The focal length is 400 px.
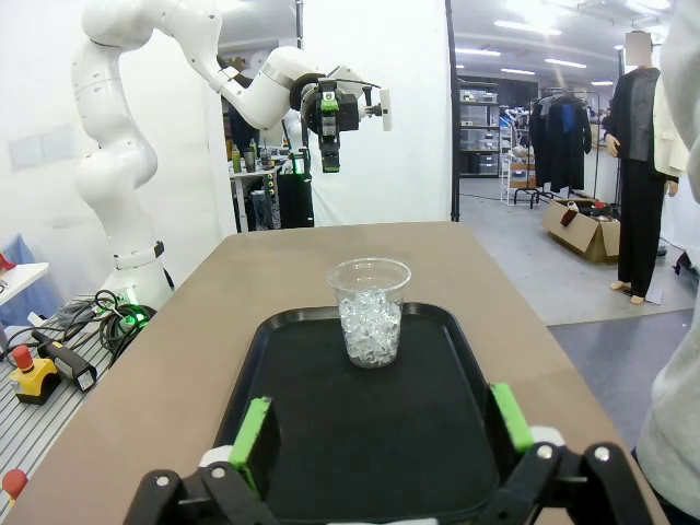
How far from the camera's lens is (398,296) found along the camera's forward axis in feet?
1.321

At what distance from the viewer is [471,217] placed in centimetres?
401.3

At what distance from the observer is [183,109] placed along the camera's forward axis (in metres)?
1.675

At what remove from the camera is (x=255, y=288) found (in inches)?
25.92

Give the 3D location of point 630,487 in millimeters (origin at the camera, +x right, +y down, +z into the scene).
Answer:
(71, 52, 69)

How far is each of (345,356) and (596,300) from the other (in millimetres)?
2435

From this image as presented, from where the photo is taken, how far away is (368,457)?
0.309 m

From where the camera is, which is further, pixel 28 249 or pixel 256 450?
pixel 28 249

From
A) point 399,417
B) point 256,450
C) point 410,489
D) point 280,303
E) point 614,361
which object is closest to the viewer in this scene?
point 256,450

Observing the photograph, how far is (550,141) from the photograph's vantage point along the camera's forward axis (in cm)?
358.8

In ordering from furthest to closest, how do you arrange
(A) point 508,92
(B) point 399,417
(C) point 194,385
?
(A) point 508,92 → (C) point 194,385 → (B) point 399,417

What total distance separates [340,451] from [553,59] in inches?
231.71

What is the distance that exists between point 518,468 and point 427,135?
7.803 ft

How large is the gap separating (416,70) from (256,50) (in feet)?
12.390

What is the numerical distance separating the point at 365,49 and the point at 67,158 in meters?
1.880

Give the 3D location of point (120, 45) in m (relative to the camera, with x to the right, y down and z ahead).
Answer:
(-0.452, -0.471, 0.632)

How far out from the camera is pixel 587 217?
108.34 inches

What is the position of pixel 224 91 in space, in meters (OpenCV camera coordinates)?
(-0.233, -0.368, 0.718)

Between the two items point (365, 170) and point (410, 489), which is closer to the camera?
point (410, 489)

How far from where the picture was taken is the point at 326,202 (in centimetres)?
271.7

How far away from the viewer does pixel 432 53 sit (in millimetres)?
1990

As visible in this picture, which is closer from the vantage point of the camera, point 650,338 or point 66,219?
point 650,338

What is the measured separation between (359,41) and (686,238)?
3234mm
